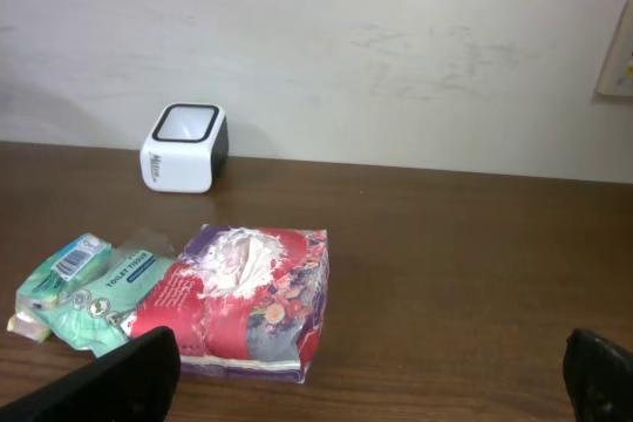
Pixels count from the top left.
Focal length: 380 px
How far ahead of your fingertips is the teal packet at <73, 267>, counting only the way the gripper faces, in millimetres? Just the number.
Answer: 177
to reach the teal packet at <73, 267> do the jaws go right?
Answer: No.
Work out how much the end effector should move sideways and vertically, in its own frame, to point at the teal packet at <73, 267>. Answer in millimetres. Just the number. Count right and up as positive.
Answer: [-231, -93]
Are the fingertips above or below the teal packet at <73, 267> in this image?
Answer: Below.
